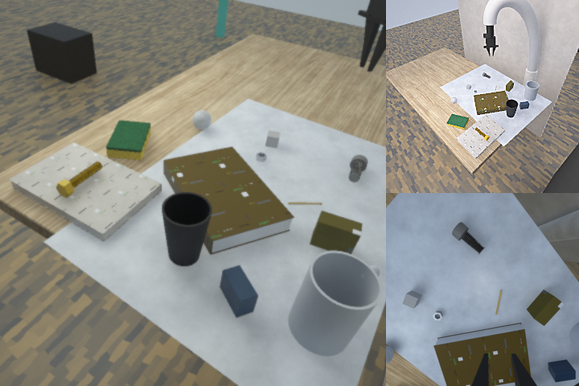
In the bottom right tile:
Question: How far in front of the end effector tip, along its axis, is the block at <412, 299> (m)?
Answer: 0.200 m

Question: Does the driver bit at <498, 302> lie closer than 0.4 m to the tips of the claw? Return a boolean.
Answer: True

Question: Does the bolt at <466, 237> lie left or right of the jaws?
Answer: Left

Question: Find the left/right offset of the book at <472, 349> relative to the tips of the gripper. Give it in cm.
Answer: 4.2 cm left

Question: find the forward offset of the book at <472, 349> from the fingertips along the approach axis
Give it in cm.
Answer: 20.2 cm

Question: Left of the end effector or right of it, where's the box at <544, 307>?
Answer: Right

